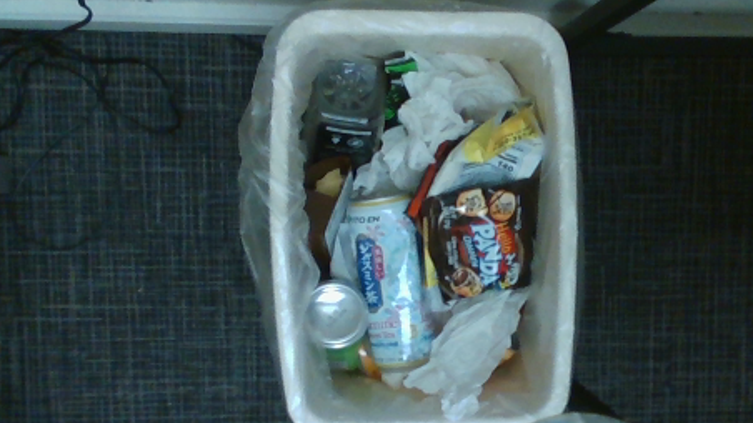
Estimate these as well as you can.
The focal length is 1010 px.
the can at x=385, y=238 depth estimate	0.69 meters
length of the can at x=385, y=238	0.12 meters
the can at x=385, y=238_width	0.04 meters
